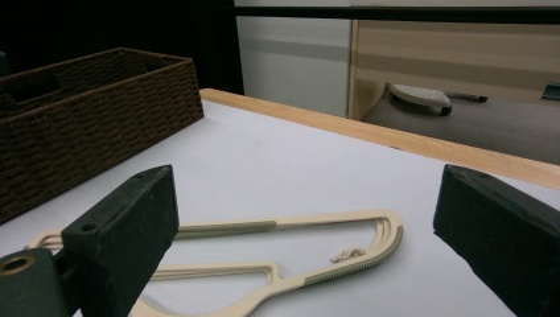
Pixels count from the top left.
1. camera to point column 444, row 83 distance pls
approx. 129.5 centimeters
2. quick check: point column 159, row 111 or point column 481, row 245 closer to cam?
point column 481, row 245
3. If I'm looking through this camera, how far away is point column 116, row 279?
approx. 6.3 centimeters
4. I need to know which is nearer the camera, point column 530, row 289 or point column 222, row 138.
point column 530, row 289
5. Depth of point column 147, row 208 from the viewer?
approx. 7.6 centimeters
6. If I drew a straight line from point column 116, row 279 to point column 147, row 208, how long would it be?
approx. 1.9 centimeters
